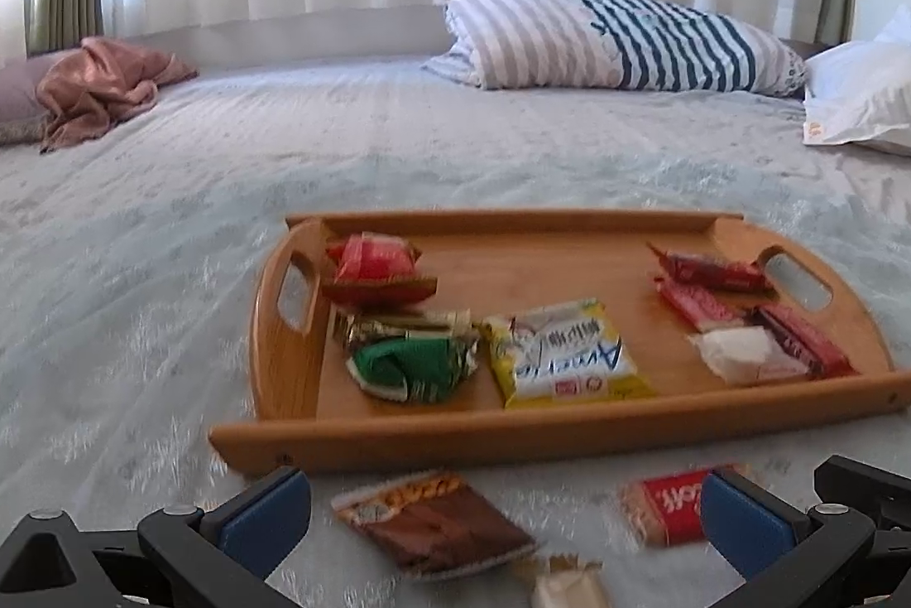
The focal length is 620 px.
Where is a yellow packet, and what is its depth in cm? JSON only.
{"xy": [557, 351], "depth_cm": 31.5}
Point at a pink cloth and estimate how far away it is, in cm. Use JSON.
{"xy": [88, 89], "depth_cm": 89.7}
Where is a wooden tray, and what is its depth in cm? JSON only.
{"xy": [497, 262], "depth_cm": 43.8}
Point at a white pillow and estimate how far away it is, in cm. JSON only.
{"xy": [879, 94], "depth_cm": 92.1}
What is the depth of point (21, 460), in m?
0.227
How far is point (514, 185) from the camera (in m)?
0.600
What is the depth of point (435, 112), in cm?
95.6
